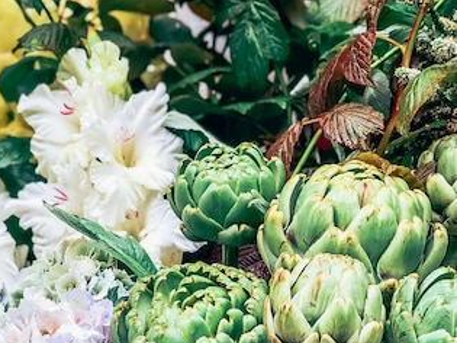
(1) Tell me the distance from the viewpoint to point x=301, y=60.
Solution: Point x=301, y=60 sits about 143.5 centimetres away.
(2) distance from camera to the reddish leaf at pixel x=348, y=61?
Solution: It's roughly 116.7 centimetres from the lens.
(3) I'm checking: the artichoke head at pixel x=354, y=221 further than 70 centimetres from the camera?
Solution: yes
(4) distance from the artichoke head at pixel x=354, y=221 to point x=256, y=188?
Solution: 10.9 centimetres or so.
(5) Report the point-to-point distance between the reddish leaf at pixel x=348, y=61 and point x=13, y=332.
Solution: It's about 29.5 centimetres.
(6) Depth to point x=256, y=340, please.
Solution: Close to 105.8 centimetres.
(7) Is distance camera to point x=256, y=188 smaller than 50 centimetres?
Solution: no
